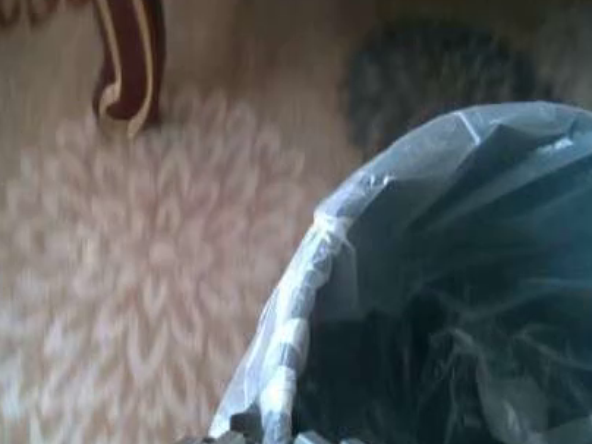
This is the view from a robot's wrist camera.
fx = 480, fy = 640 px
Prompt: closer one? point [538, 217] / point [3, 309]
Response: Point [538, 217] is in front.

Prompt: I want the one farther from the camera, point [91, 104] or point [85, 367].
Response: point [91, 104]

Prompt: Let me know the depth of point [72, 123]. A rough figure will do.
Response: Point [72, 123] sits about 64 cm away.

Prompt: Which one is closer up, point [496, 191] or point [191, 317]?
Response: The closer one is point [496, 191].

